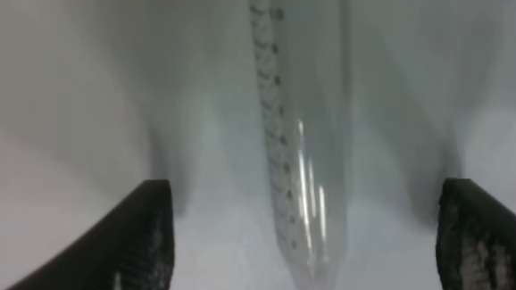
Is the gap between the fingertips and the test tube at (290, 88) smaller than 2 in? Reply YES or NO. YES
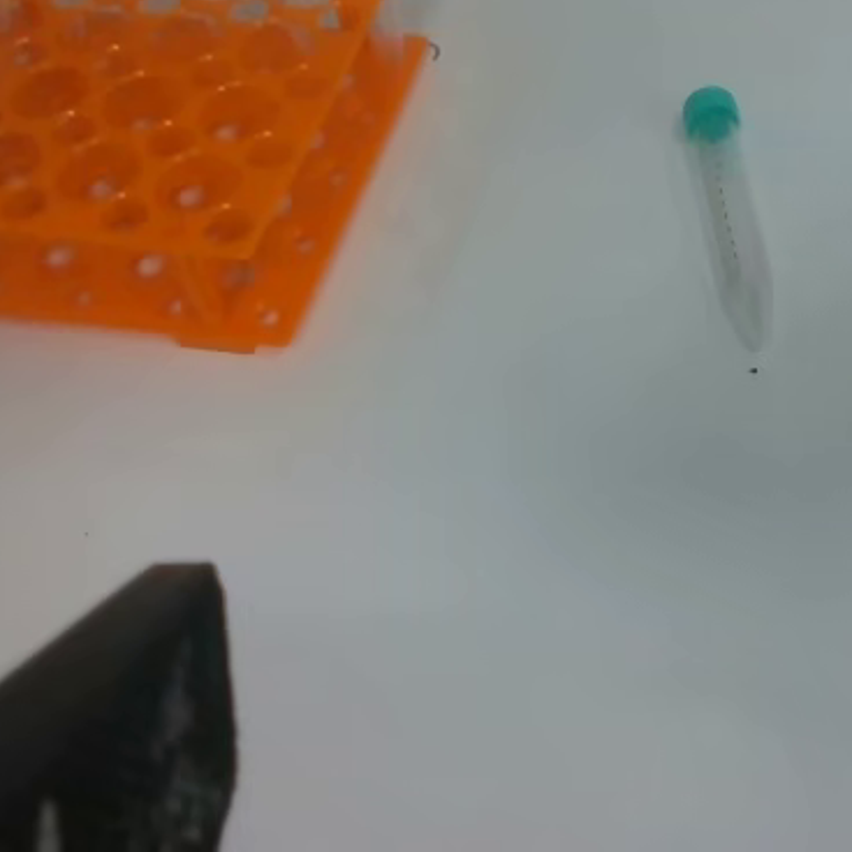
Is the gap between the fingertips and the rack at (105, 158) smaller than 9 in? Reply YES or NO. NO
